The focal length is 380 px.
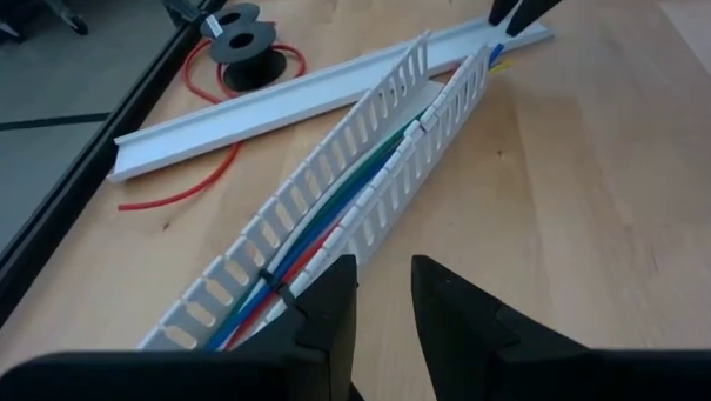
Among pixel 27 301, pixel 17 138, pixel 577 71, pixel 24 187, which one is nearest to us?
pixel 27 301

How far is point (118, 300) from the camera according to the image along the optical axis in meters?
0.244

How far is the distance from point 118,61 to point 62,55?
21.20 inches

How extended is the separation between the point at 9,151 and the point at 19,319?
2182 millimetres

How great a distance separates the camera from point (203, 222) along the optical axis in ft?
0.891

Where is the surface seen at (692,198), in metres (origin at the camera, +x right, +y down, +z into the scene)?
(0.188, -0.001, 0.211)

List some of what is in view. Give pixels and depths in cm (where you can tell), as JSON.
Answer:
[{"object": "slotted white duct", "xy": [363, 167], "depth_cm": 25.4}, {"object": "cables", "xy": [327, 220]}]

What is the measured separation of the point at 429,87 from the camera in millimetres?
314

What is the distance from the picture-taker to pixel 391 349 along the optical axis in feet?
0.629

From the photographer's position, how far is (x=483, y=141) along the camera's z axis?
267 mm

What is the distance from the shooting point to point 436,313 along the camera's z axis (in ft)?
0.274

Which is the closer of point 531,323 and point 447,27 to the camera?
point 531,323

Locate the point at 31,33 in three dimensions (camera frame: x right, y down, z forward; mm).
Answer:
(-2394, -1232, 2791)

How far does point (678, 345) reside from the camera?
0.168 metres

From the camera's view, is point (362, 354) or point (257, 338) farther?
point (362, 354)

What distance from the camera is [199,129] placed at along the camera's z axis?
1.112ft

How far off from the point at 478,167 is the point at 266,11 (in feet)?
1.192

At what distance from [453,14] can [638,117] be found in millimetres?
204
